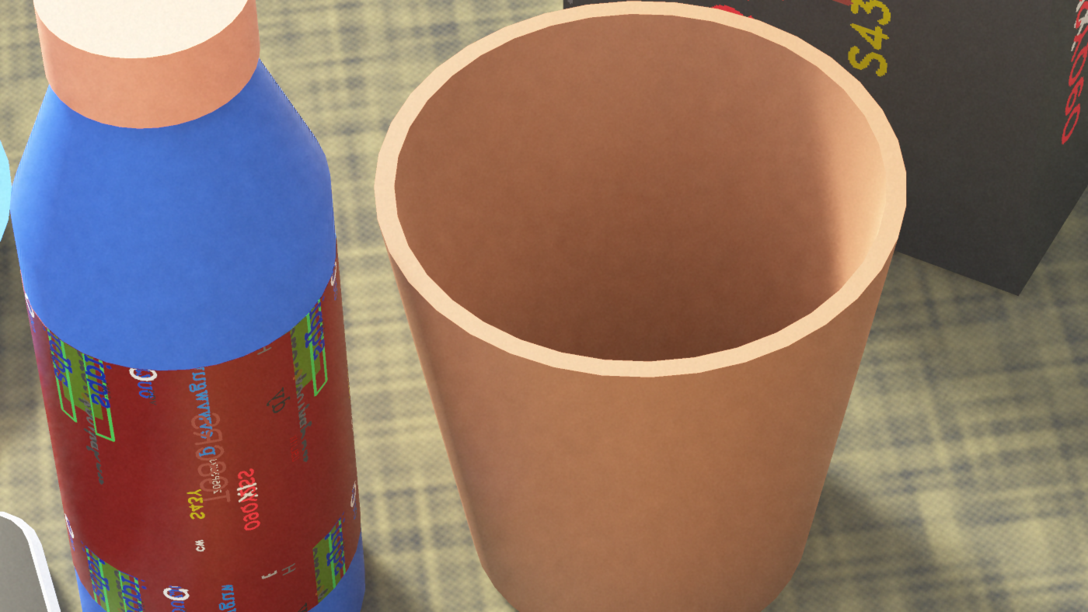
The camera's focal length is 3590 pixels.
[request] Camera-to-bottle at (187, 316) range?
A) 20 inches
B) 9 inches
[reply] A
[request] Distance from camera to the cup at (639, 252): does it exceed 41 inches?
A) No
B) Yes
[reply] A
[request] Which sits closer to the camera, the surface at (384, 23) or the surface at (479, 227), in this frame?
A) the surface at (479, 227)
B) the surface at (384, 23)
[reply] A
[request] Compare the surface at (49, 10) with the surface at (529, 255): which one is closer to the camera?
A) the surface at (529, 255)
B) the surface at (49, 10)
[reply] B
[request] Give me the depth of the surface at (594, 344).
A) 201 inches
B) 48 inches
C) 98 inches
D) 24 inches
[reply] D
